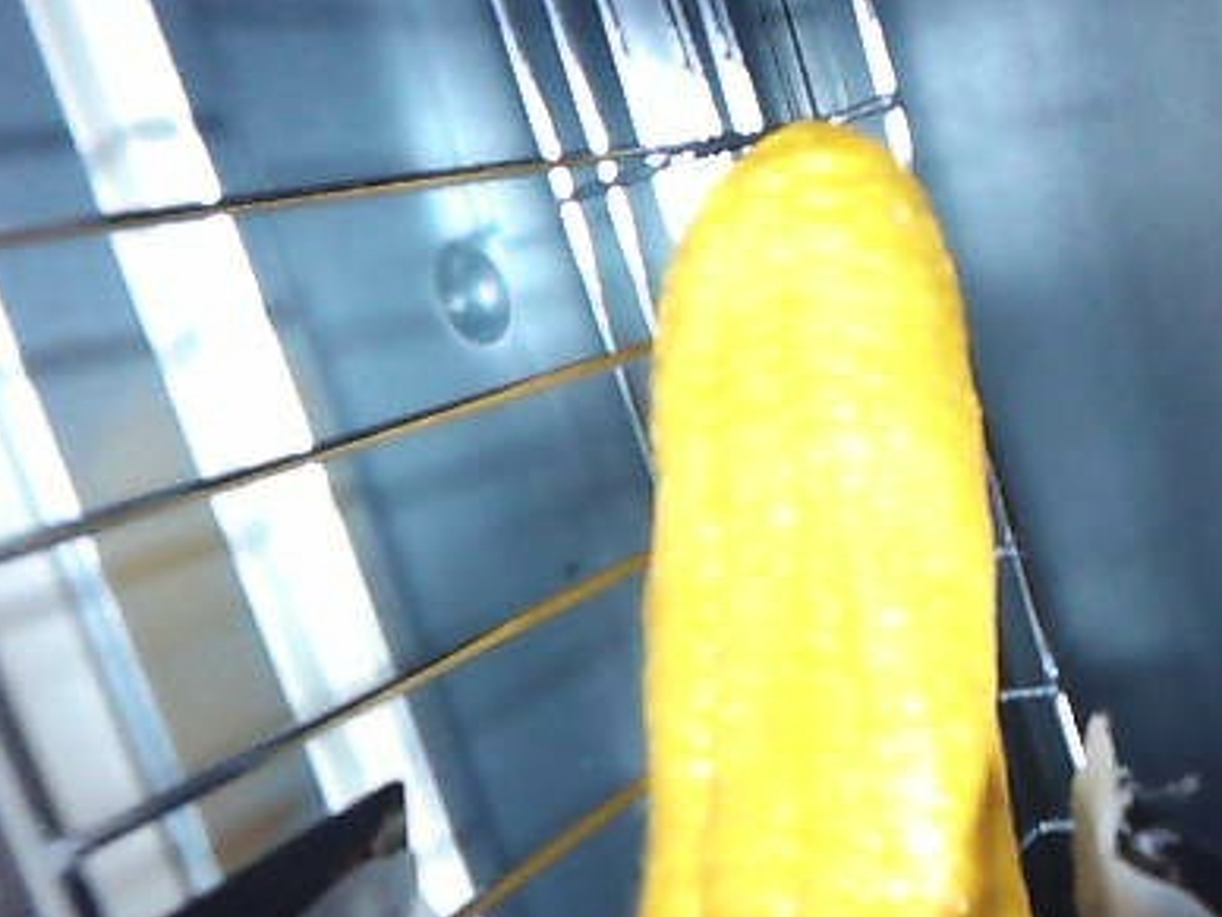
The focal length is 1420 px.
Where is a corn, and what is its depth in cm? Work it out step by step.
Pixel: (829, 742)
Opposite edges: (644, 708), (1000, 716)
Apparent size = √((1000 - 644)² + (716 - 708)²) = 356 px
Real size ≈ 3.7 cm
Depth = focal length · real size / apparent size = 1420 · 3.7 / 356 = 14.8 cm
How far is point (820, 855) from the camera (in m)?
0.135
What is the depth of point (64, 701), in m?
0.179
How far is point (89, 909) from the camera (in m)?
0.178
